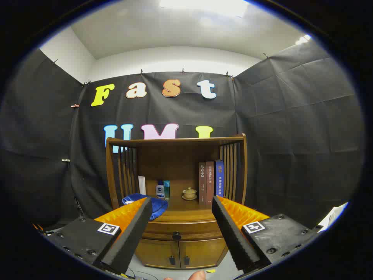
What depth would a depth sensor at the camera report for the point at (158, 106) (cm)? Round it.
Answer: 121 centimetres
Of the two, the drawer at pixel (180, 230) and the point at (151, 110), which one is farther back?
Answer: the point at (151, 110)
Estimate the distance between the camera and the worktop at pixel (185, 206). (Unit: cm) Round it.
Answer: 58 centimetres
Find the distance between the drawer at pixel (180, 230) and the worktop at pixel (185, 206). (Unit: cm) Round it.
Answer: 20 centimetres
